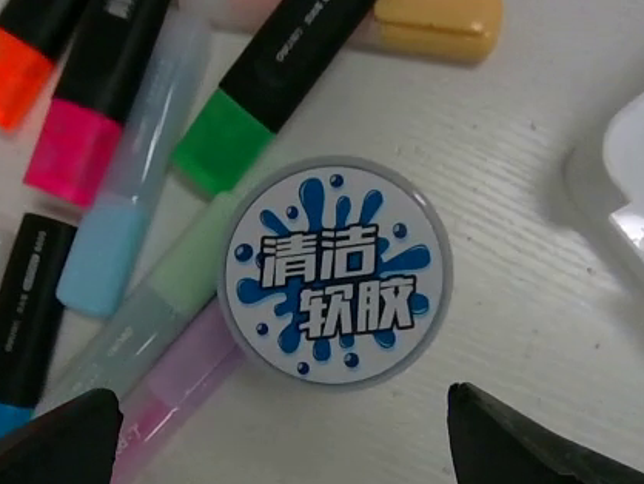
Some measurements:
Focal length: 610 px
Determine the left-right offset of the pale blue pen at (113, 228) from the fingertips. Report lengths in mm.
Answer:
left: 64mm
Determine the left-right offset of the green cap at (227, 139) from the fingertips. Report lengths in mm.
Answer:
left: 21mm
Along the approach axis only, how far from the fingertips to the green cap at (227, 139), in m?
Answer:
0.108m
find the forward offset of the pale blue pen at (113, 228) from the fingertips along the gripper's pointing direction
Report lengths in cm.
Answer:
8.8cm
